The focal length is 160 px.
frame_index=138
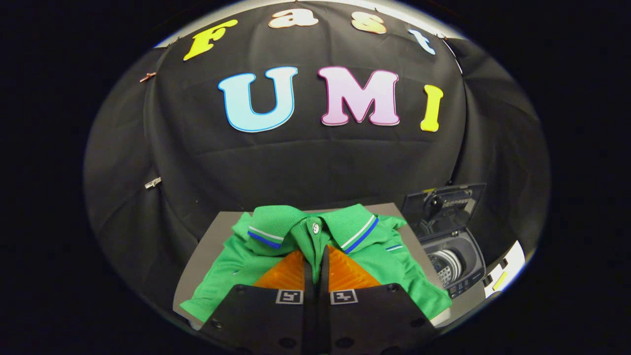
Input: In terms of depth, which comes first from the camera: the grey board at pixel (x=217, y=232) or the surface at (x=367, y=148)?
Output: The grey board at pixel (x=217, y=232)
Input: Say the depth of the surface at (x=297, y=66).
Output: Approx. 46.4 cm
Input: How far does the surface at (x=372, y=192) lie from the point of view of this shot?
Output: Approx. 85.0 cm
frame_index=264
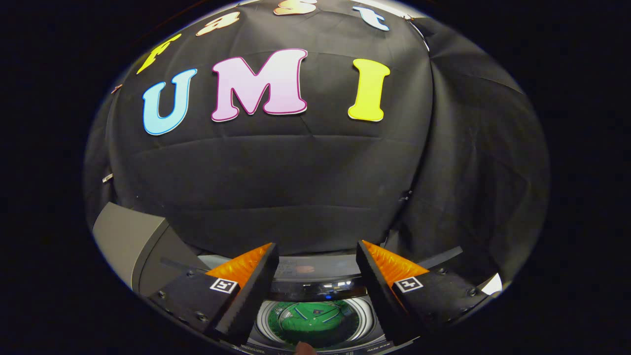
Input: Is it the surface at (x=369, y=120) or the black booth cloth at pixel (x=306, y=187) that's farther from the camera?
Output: The black booth cloth at pixel (x=306, y=187)
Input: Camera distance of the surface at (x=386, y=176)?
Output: Approx. 71.5 cm
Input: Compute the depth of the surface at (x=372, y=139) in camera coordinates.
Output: Approx. 61.2 cm
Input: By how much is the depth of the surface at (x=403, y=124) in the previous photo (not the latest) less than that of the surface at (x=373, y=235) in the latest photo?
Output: 28.7 cm
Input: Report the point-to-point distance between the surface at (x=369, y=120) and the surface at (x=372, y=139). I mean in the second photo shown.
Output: Approx. 9.5 cm
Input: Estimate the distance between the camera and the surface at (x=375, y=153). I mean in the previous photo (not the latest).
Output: Approx. 72.9 cm
